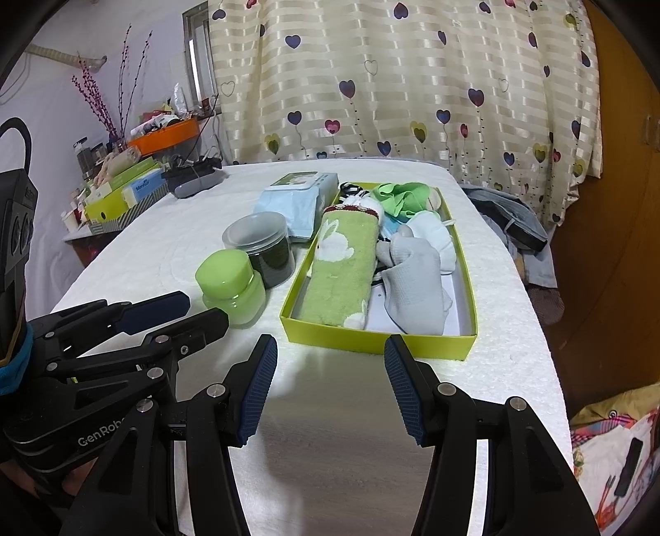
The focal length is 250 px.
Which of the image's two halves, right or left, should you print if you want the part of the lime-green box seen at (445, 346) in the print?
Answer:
Right
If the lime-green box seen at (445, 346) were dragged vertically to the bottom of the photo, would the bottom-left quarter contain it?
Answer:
No
